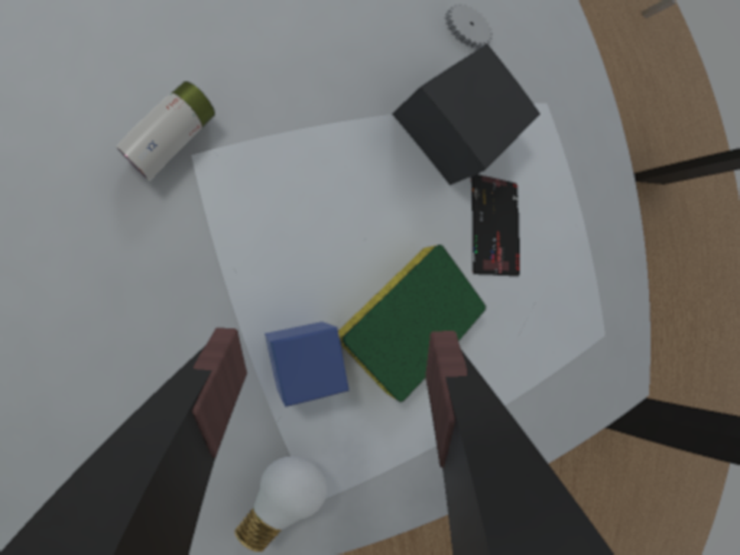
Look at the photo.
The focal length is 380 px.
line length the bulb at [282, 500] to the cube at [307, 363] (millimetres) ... 90
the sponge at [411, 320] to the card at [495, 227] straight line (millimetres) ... 121
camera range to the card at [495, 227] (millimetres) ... 308
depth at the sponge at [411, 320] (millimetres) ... 251
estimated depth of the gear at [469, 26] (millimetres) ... 302
